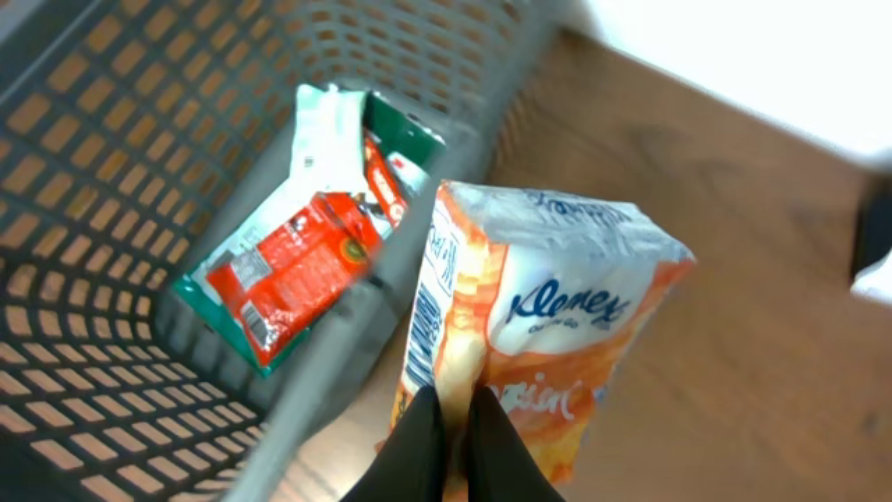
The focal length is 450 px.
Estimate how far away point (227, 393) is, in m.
0.428
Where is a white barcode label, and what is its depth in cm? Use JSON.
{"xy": [255, 322], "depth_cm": 42.1}
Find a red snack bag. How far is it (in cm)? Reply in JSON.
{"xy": [283, 280], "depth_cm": 42.9}
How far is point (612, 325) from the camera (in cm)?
9.4
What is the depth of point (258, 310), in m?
0.422
